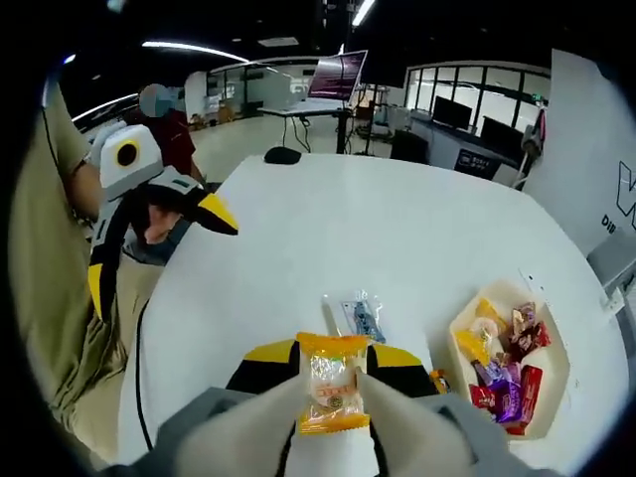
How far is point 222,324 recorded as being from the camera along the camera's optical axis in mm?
181

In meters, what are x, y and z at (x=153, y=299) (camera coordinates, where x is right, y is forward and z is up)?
(-0.217, 0.185, -0.064)

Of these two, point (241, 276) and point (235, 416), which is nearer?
point (235, 416)

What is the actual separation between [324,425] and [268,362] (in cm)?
7.0

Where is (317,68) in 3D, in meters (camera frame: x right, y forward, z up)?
(-0.055, 0.686, 0.811)

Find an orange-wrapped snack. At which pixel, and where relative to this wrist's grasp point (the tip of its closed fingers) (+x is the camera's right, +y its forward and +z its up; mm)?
(333, 388), offset (-9, -19, -31)

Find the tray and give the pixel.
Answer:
(558, 343)

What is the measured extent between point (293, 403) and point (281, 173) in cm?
44.9

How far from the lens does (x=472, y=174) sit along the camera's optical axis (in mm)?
1689

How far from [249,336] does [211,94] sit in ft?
20.085

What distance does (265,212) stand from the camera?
0.325 meters

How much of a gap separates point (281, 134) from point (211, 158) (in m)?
1.450

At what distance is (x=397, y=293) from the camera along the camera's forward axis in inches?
8.80

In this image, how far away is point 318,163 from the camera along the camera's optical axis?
49.9cm

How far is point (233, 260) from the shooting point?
0.245 m

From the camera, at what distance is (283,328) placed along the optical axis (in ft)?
0.611

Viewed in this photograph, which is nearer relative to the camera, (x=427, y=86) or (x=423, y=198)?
(x=423, y=198)

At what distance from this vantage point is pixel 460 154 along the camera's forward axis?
157.6cm

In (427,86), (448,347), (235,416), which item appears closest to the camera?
(235,416)
